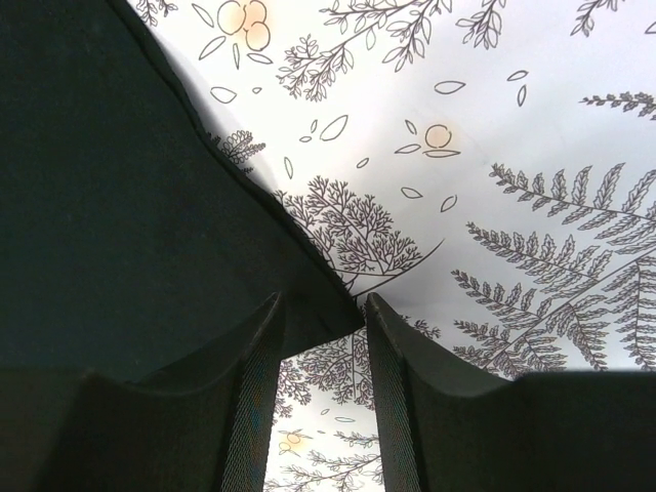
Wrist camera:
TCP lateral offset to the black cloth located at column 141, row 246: Left: 0.076 m.
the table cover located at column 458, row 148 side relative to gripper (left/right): Right.
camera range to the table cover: 0.121 m.
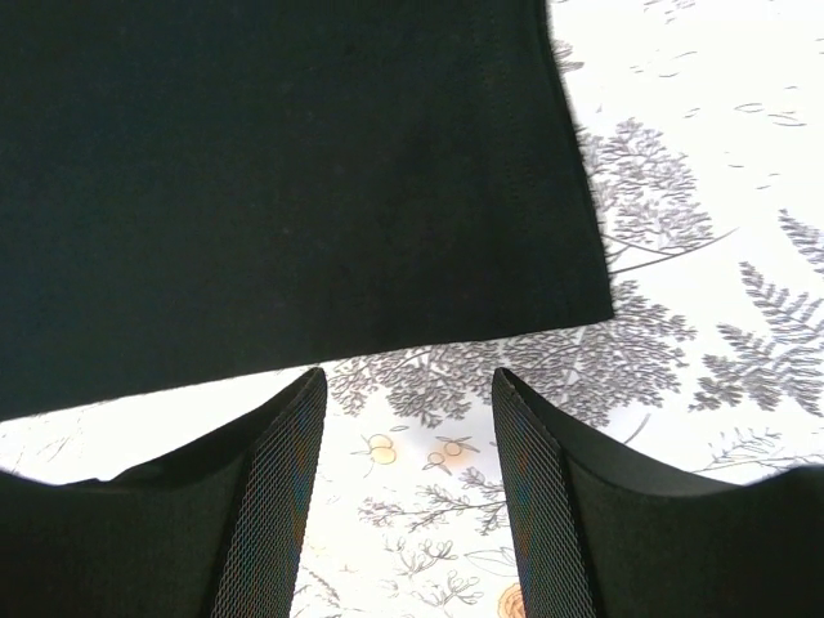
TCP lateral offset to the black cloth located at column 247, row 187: Left: 0.058 m.
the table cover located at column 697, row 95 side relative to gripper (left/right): Right.
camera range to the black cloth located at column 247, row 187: 0.182 m.
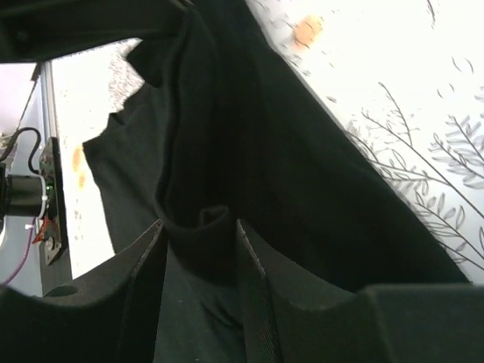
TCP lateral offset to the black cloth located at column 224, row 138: Right: 0.013 m.
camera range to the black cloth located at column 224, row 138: 0.211 m.
